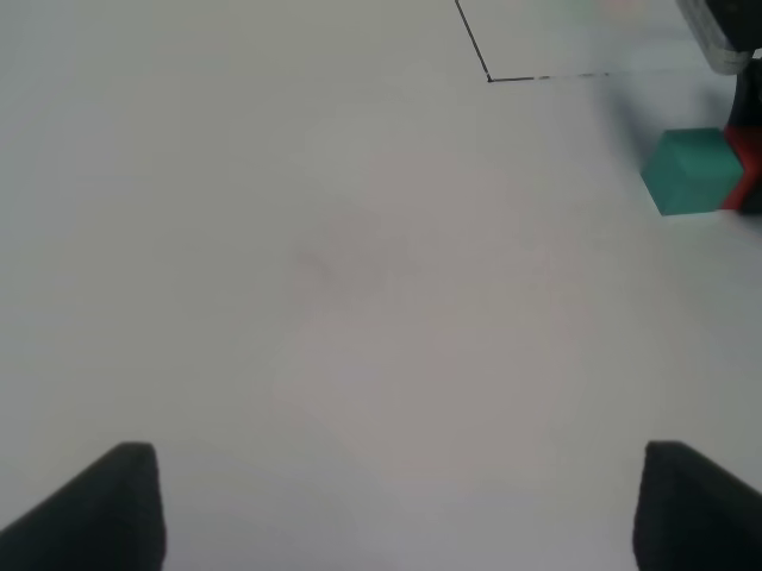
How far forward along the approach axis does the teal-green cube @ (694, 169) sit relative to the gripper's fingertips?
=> 344 millimetres or so.
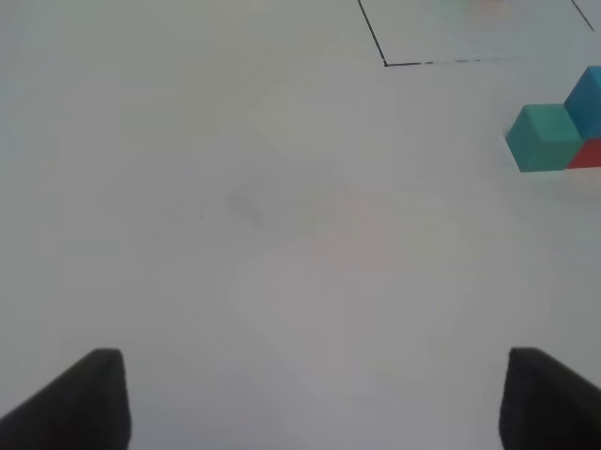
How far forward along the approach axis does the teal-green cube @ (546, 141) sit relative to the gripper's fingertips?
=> 340 millimetres or so.
